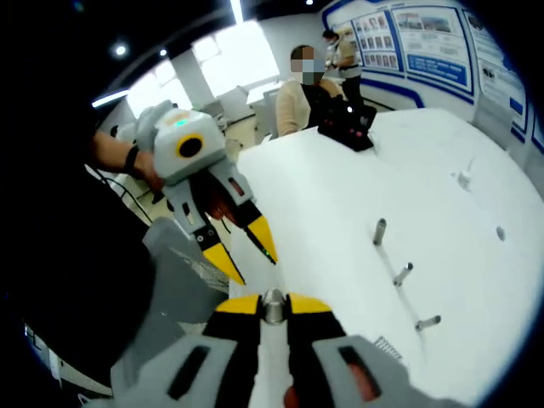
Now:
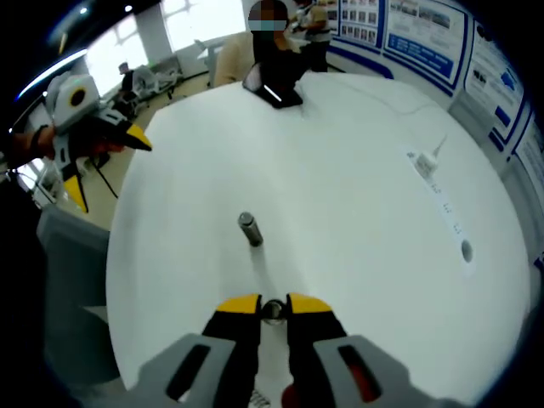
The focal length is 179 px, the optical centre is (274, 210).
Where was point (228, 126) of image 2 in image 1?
[324, 166]
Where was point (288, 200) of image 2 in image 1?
[388, 215]
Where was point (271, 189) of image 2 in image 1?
[376, 210]
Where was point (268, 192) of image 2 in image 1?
[374, 212]
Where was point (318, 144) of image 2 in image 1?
[395, 176]
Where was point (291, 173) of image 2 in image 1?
[385, 198]
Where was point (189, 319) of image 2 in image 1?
[335, 304]
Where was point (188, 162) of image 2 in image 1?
[303, 194]
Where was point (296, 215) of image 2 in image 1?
[395, 224]
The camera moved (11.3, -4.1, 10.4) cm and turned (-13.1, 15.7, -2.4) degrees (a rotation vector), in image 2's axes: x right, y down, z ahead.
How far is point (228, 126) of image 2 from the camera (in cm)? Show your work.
In image 1: (324, 166)
Lens distortion: too large to triangulate
Estimated depth ~ 32.9 cm
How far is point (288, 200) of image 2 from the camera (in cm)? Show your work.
In image 1: (388, 215)
Lens distortion: too large to triangulate
Estimated depth ~ 22.8 cm
